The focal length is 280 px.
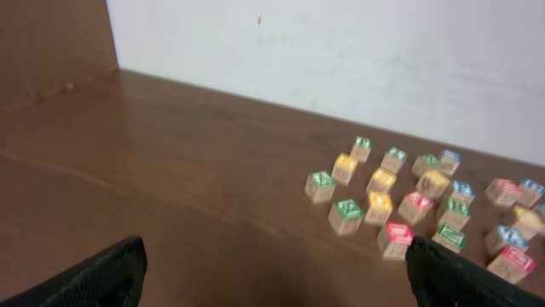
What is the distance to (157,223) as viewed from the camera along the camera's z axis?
1.090 feet

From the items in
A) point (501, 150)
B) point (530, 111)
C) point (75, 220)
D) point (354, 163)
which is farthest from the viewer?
point (501, 150)

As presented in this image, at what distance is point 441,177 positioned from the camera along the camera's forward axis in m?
0.433

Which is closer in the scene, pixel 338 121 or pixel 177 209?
pixel 177 209

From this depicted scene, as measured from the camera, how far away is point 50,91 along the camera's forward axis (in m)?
0.532

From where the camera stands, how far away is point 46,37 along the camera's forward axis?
50.0cm

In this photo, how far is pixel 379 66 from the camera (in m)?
0.542

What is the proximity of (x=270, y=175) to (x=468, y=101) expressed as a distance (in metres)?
0.422

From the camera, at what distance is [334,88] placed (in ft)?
1.925

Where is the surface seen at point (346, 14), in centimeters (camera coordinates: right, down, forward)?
(13.2, -25.8, 50.7)

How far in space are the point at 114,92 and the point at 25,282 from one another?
0.418 m

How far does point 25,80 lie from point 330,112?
0.583 meters

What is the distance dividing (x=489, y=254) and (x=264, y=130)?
0.391 m

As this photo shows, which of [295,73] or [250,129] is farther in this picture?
[295,73]

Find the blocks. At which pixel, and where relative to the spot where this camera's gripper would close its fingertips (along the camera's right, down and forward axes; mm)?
[415, 207], offset (193, 40, 282)

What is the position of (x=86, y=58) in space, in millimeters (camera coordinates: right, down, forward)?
(-406, -206, 590)

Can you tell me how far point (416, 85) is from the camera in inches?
21.42

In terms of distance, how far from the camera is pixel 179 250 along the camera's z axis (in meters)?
0.308
